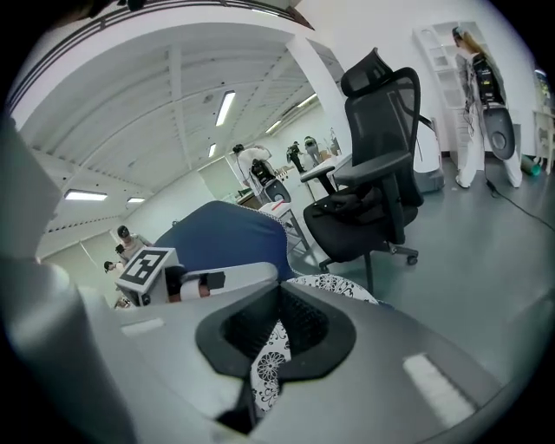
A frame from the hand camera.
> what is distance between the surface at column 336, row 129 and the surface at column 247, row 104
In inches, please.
The distance is about 105.1 inches.
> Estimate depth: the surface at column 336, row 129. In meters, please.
1.445 meters, roughly.
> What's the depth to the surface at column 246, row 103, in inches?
103.3 inches or so.
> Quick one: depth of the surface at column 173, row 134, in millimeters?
Around 2045 millimeters.
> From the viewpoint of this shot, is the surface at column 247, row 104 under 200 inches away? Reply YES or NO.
YES
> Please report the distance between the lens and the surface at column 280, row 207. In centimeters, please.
Its depth is about 106.5 centimeters.
